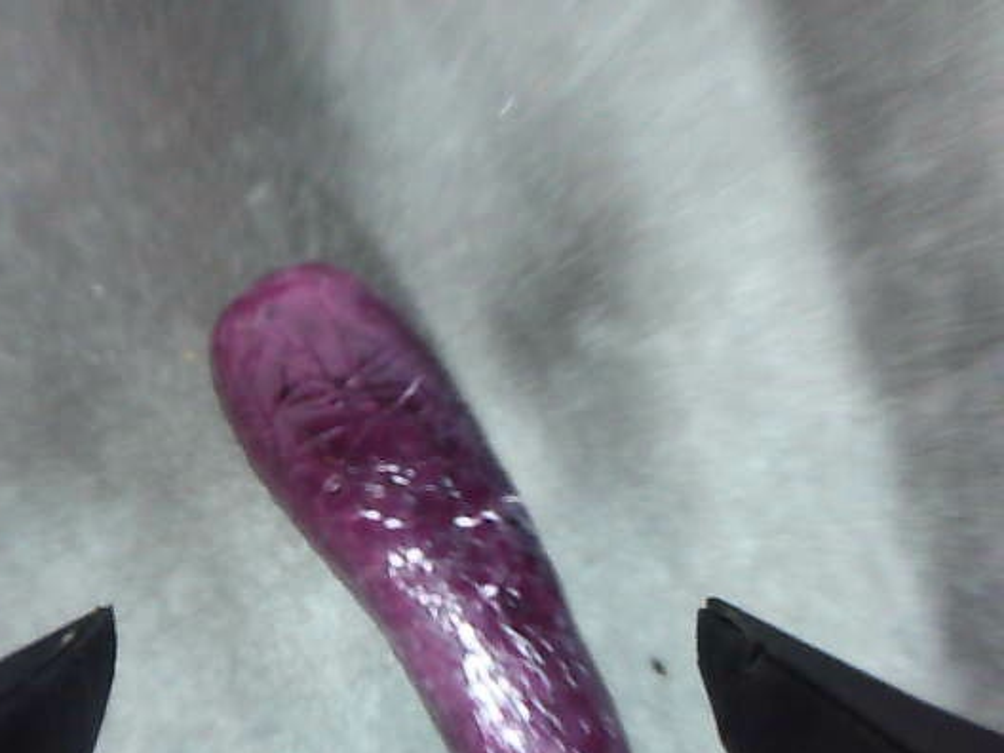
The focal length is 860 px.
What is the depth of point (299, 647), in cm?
17.8
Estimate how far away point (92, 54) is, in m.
0.17
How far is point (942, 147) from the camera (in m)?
0.21
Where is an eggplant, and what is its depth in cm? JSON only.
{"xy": [360, 436], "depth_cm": 15.0}
